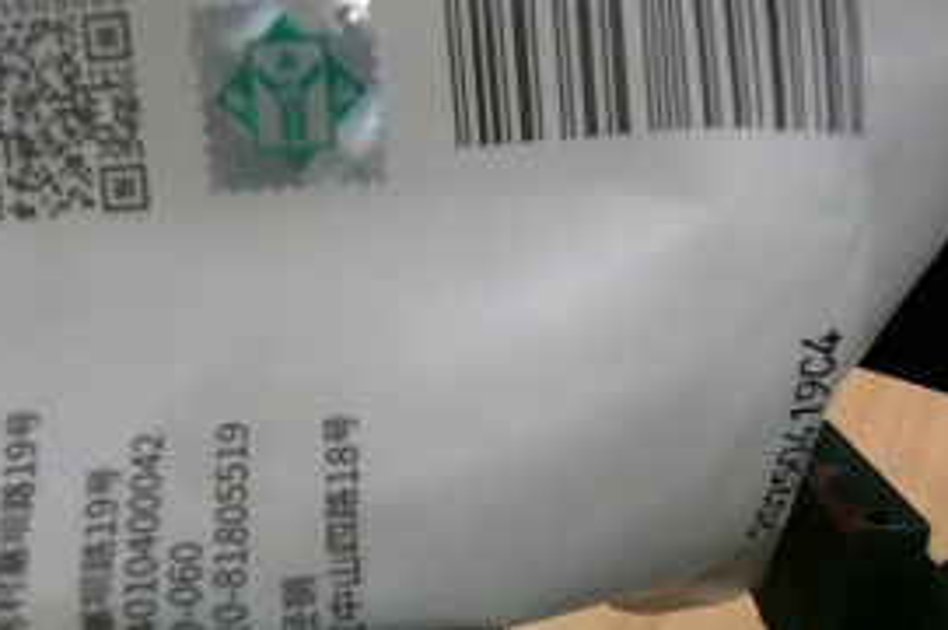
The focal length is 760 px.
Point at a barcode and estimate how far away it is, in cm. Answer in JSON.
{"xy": [571, 68], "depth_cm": 6.0}
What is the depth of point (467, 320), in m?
0.062
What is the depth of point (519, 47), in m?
0.060
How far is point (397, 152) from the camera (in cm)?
6.2
